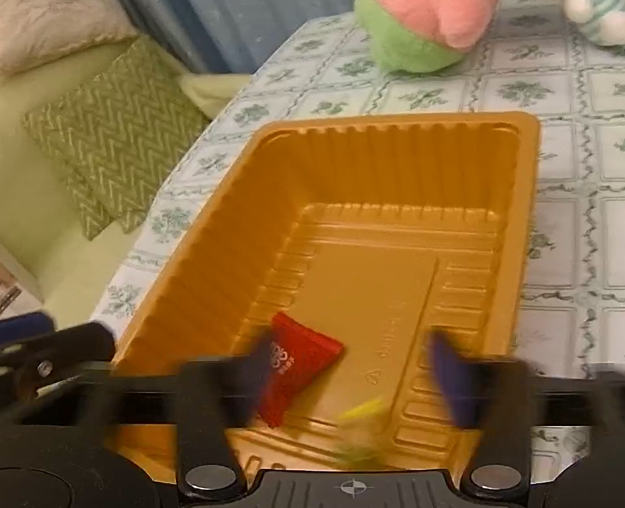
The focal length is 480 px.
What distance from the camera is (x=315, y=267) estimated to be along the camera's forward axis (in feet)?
1.138

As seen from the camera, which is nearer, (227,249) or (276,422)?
(276,422)

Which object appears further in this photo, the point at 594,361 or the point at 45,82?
the point at 45,82

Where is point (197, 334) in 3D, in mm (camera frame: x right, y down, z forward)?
(-74, 52, 306)

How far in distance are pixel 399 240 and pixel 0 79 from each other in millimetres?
1206

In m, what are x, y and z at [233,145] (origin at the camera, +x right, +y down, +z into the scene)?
(-0.085, -0.114, 0.503)

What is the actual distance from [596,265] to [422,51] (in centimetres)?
26.9

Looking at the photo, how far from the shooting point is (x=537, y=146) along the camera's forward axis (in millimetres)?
256

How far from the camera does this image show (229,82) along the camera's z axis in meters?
1.126

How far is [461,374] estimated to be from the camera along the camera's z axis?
96 millimetres

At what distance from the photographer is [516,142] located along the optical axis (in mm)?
278

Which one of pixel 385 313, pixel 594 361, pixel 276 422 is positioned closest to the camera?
pixel 594 361

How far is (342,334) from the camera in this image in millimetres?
299

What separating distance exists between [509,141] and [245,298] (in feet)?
0.677

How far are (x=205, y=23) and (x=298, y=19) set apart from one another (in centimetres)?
35.2

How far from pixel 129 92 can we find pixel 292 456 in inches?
42.71

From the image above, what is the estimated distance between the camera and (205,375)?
0.091 meters

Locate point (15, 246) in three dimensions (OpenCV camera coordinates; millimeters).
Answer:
(-778, -7, 1101)

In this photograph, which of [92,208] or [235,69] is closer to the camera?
[92,208]

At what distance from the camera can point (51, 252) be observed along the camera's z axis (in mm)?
1175

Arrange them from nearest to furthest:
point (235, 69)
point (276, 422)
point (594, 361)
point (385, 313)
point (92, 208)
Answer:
point (594, 361), point (276, 422), point (385, 313), point (92, 208), point (235, 69)

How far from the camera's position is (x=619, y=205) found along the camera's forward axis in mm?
275

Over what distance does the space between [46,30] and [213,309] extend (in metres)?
1.130
